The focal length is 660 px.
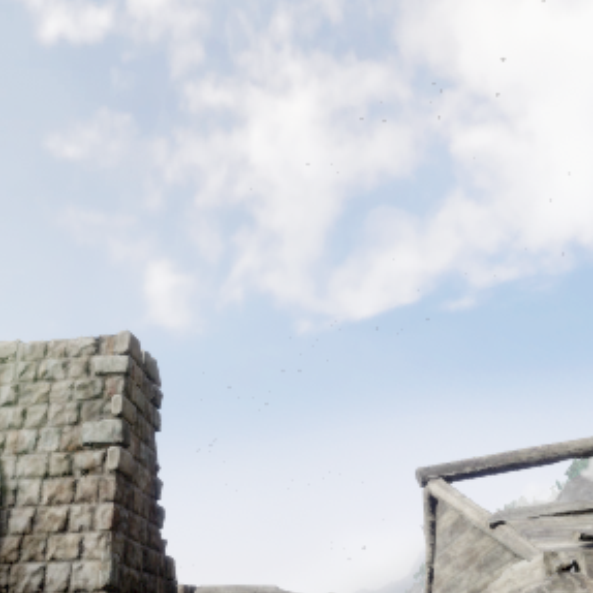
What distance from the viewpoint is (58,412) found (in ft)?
36.6

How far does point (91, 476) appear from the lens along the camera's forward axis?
10623mm

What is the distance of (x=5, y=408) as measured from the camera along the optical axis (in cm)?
1128

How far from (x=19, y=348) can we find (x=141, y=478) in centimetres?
323

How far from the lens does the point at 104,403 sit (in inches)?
439

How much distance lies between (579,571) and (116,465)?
295 inches

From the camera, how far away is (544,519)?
1317 centimetres

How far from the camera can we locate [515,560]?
1264cm

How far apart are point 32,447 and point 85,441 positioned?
0.97 metres

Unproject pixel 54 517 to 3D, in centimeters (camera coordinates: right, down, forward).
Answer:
(-386, 344, 1039)

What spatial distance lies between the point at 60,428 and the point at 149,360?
2205mm

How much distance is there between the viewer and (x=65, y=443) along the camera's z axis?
10909mm

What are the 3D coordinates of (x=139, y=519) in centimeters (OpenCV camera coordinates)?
(-277, 379, 1152)

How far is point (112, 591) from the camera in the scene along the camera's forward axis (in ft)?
32.9

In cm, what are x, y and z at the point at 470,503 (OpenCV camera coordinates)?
(347, 419, 1457)

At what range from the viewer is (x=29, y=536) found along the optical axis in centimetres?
1030
